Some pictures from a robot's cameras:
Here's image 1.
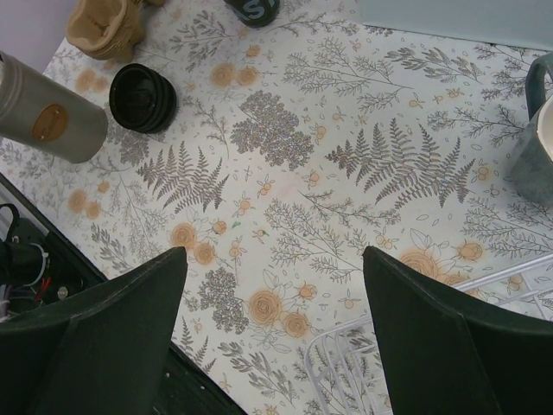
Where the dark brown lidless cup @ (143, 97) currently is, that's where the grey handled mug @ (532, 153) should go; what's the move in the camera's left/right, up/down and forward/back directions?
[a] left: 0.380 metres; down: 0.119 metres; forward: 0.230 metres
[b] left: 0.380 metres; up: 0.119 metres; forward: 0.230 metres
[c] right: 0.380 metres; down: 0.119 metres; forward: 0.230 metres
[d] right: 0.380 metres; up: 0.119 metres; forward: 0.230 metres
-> [b]
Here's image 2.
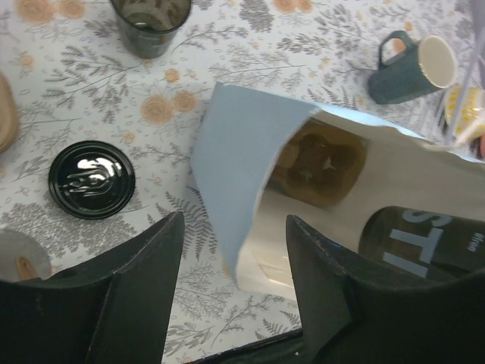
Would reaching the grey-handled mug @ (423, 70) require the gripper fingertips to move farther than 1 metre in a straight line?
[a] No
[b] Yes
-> [a]
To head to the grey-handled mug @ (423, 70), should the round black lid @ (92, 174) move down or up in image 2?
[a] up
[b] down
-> [a]
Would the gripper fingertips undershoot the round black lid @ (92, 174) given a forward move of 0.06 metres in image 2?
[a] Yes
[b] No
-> [a]
